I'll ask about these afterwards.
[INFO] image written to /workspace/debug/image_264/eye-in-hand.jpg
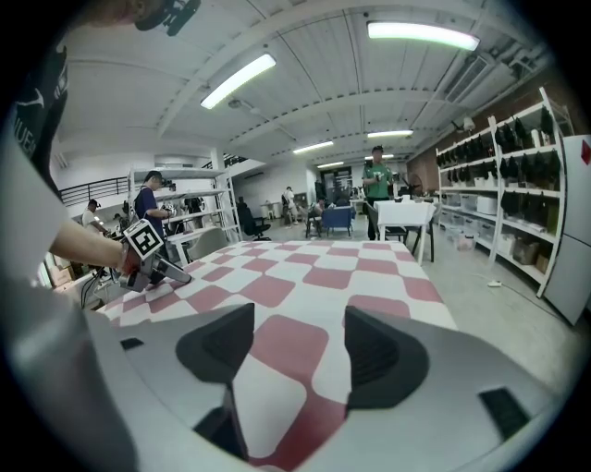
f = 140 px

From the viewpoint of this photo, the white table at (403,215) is 1.31 m away.
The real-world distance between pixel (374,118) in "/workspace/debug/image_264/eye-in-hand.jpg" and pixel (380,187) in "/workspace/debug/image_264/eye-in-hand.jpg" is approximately 2.40 m.
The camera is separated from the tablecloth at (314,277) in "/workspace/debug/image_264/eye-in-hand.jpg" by 0.29 m.
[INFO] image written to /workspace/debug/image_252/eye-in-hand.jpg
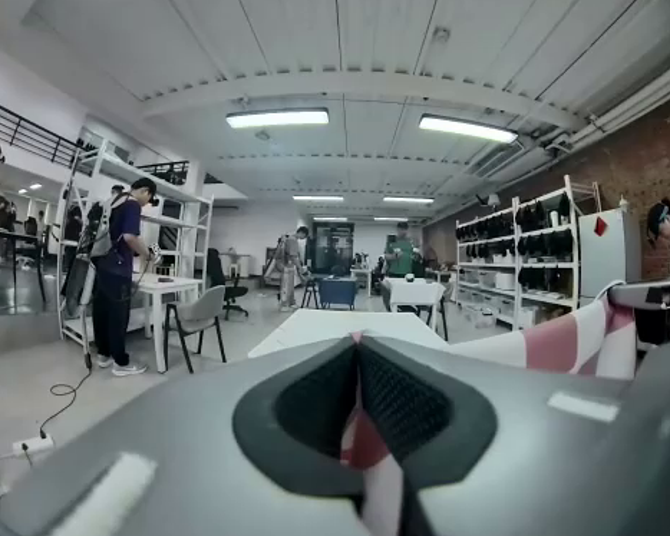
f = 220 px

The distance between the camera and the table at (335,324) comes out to 1.06 m.
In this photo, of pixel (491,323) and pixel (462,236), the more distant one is pixel (462,236).
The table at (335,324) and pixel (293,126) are 2.89 m apart.
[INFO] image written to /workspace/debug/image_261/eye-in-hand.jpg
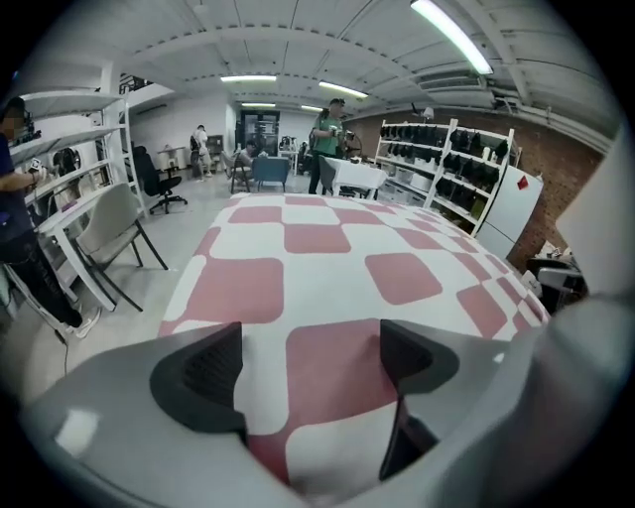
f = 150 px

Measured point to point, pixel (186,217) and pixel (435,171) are 4.03 m apart.
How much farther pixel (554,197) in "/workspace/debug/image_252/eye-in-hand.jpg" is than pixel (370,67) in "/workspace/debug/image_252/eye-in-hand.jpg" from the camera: 0.35 m.
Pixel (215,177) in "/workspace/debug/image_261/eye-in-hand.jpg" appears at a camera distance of 3.71 m.
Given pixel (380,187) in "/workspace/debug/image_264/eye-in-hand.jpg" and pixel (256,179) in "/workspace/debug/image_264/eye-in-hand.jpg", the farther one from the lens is pixel (256,179) in "/workspace/debug/image_264/eye-in-hand.jpg".
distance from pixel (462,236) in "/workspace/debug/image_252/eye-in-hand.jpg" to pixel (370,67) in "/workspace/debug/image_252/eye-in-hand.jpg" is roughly 3.87 m
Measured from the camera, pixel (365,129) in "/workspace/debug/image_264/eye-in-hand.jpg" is 3.32 m away.
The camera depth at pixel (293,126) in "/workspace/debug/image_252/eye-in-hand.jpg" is 2.69 m.
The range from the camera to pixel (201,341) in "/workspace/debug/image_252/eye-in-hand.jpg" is 2.10 m.
